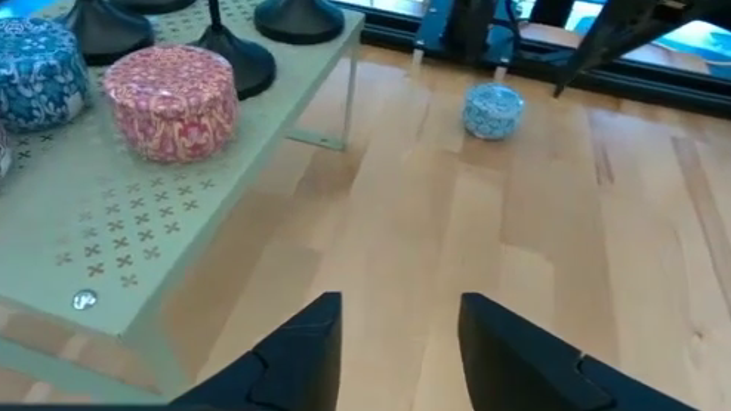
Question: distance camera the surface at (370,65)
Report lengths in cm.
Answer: approximately 61.6 cm

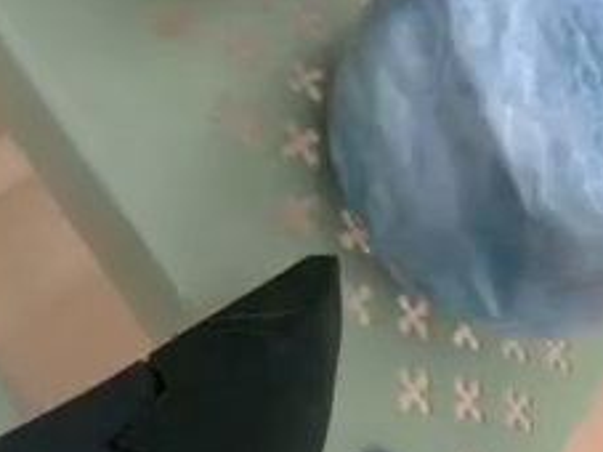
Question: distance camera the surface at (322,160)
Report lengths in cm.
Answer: approximately 13.1 cm

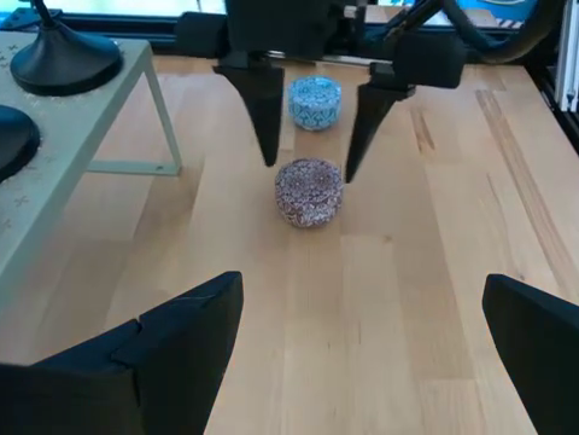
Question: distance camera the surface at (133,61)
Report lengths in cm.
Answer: approximately 29.8 cm

